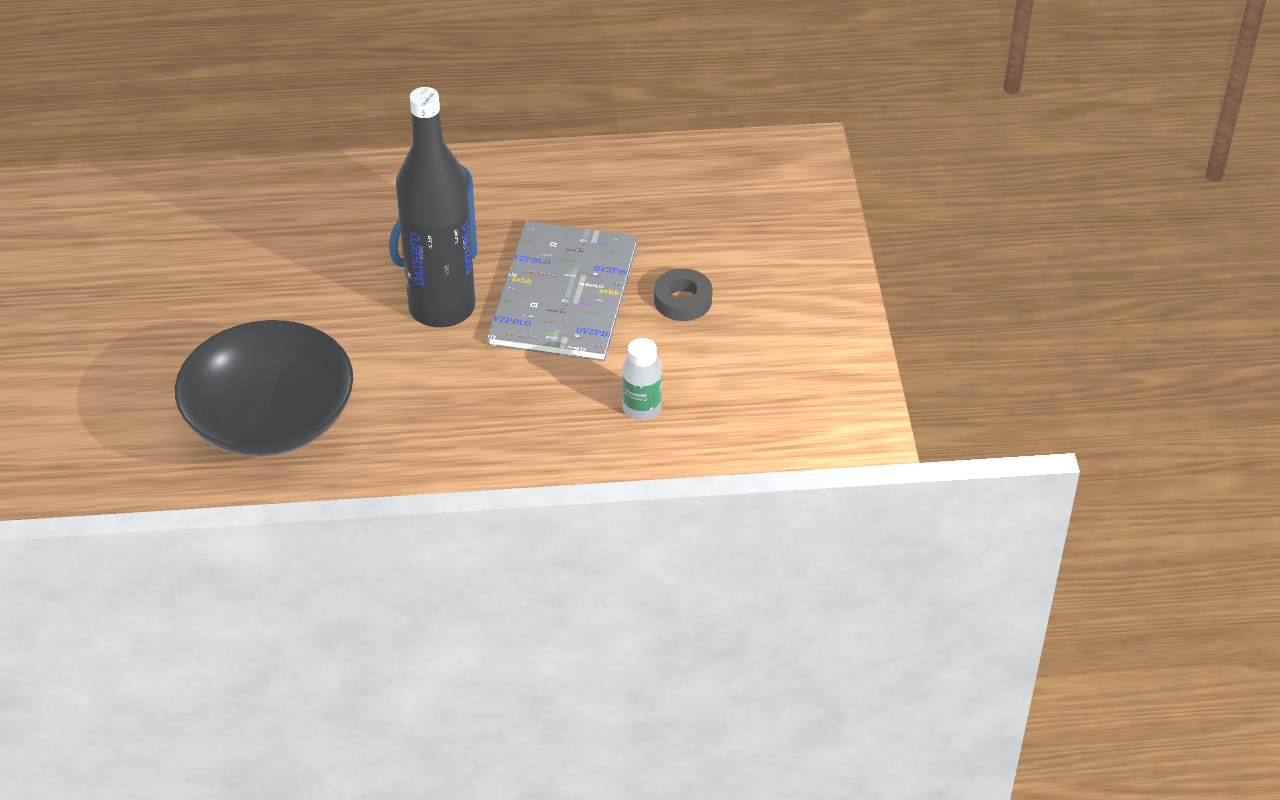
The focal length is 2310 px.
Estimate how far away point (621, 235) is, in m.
2.669
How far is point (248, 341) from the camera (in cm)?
251.9
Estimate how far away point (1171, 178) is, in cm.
377.0
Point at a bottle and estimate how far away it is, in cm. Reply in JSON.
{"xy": [642, 380], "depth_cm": 244.1}
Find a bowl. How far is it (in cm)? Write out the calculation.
Pixel: (264, 387)
Edges: (175, 388), (351, 388)
Size in the image = 351 - 175 = 176 px
Actual size ≈ 18.7 cm
Distance from the camera = focal length × actual size / size in the image = 2310 × 18.7 / 176 = 245.4 cm
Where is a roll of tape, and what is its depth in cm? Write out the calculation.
Pixel: (683, 305)
Edges: (654, 294), (711, 294)
Size in the image = 711 - 654 = 57 px
Actual size ≈ 6.4 cm
Distance from the camera = focal length × actual size / size in the image = 2310 × 6.4 / 57 = 259.4 cm
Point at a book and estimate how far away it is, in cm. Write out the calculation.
Pixel: (563, 291)
Edges: (507, 275), (619, 306)
Size in the image = √((619 - 507)² + (306 - 275)²) = 116 px
Actual size ≈ 13.6 cm
Distance from the camera = focal length × actual size / size in the image = 2310 × 13.6 / 116 = 270.8 cm
